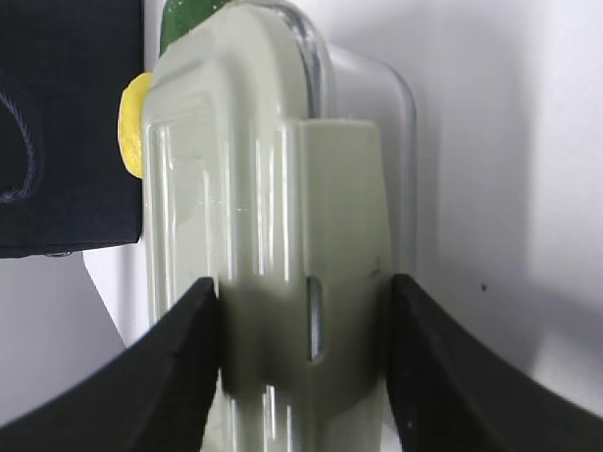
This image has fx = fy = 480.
Report the depth value at the bag near (59, 117).

33.3 centimetres

What distance separates the spot at (481, 257) from the camera?

12.8 centimetres

Say the depth of the spot at (406, 437).

10.4 centimetres

Is the spot at (44, 63) in front of the spot at (362, 29), as seen from the camera? (yes/no)

no

Give me the depth of the spot at (20, 391).

95.1 centimetres

